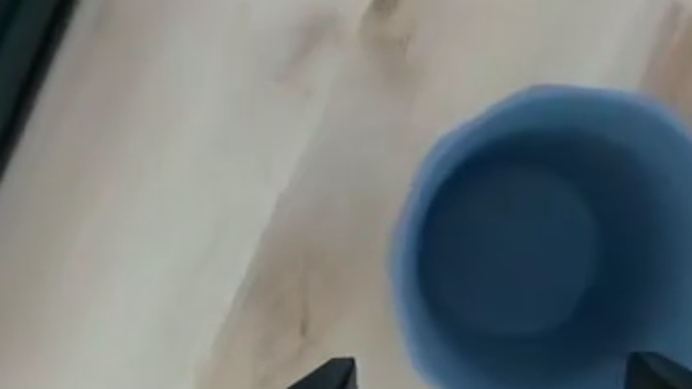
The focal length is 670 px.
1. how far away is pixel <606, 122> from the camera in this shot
0.164 m
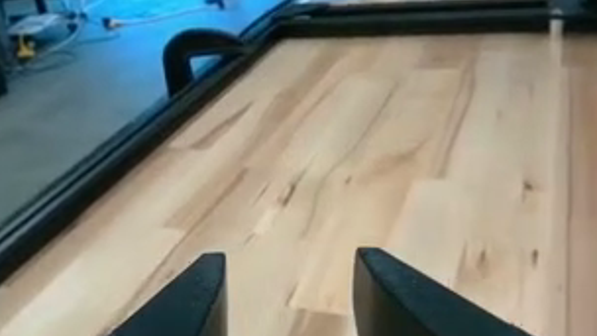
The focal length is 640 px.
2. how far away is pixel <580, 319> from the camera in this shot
0.322 m
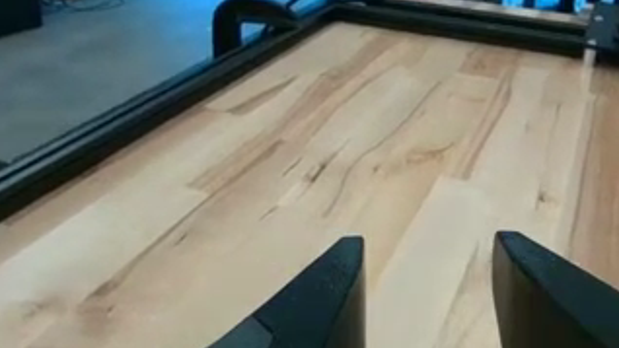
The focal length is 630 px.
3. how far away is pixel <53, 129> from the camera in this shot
2.306 m
